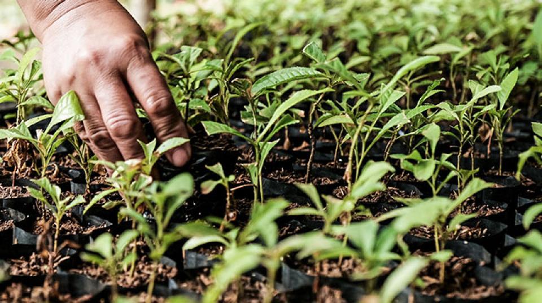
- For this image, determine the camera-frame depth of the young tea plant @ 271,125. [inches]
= 29.0
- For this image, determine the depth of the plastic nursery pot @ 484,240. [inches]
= 26.3
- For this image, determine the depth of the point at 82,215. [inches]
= 27.9
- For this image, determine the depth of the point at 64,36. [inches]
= 27.7
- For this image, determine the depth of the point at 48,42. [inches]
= 28.2
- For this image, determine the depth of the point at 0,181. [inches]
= 30.7
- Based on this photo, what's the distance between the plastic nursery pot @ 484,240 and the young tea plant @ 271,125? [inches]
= 7.0
